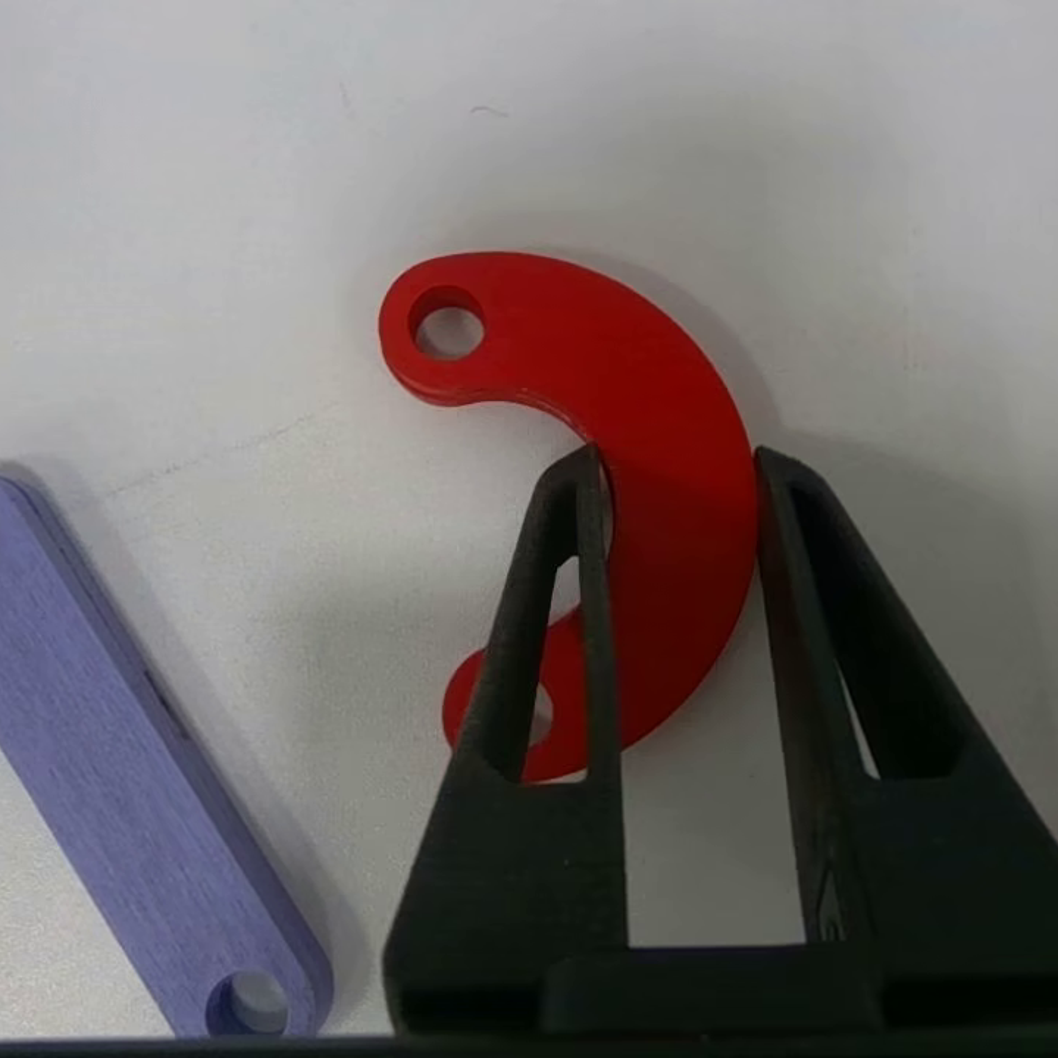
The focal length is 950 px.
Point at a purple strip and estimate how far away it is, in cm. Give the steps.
Position in the image: (100, 750)
Endpoints: (36, 807), (179, 720)
Size in pixels = √((179 - 36)² + (807 - 720)²) = 167 px
Physical size ≈ 2.0 cm
Distance from the camera = focal length · physical size / size in pixels = 950 · 2.0 / 167 = 11.4 cm
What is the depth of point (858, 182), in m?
0.13
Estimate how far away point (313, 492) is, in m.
0.13
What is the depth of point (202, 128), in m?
0.13
